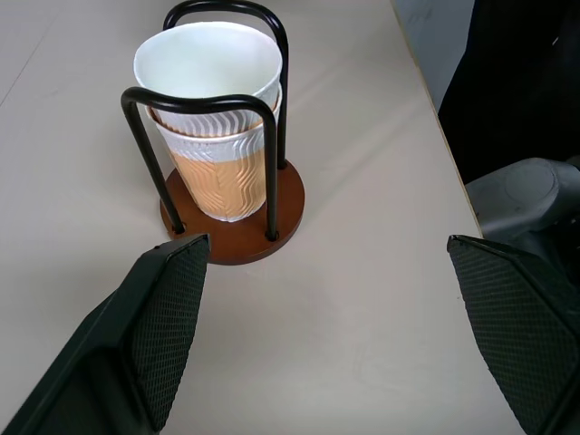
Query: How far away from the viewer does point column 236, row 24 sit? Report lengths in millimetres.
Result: 195 millimetres
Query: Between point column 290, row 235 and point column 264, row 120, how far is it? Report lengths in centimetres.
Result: 11 centimetres
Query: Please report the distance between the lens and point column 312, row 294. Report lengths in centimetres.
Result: 24 centimetres
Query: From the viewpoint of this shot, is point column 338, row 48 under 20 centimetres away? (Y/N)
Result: N
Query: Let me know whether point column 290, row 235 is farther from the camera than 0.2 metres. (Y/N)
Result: Y
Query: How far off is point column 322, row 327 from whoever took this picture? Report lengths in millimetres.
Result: 230 millimetres
